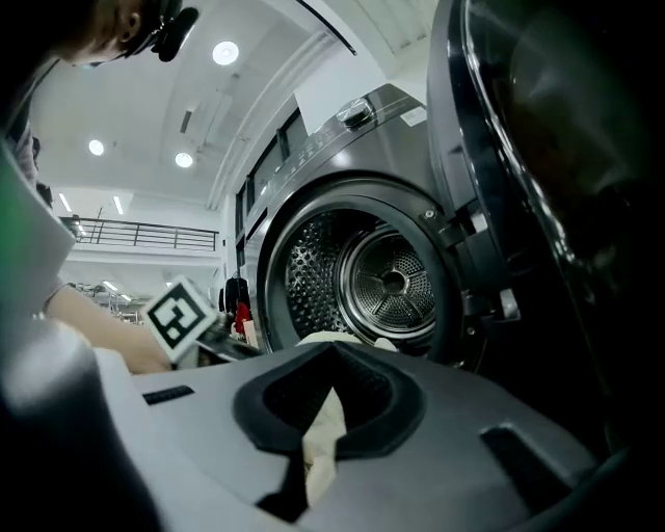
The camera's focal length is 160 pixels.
The estimated depth of pixel <239, 310> from the camera is 265 cm.
The direct distance between pixel <329, 161> and pixel <221, 259> works out to 516 cm.
Out of pixel <221, 259> and pixel <296, 310>, the one further from the camera is pixel <221, 259>.
Of pixel <461, 197> and pixel <210, 181>, the one nearer the lens is pixel <461, 197>.
Pixel <330, 312> is at a depth of 67 cm.
